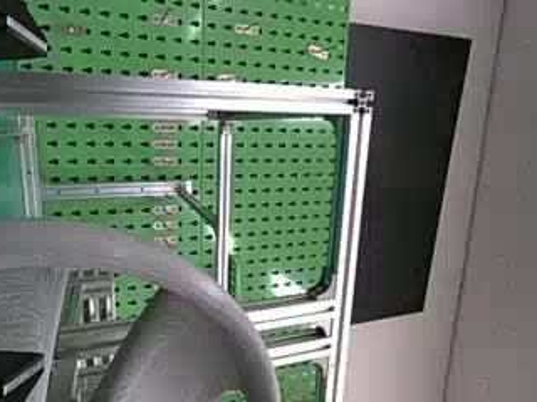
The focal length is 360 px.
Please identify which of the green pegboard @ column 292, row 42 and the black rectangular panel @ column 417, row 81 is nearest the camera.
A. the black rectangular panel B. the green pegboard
B
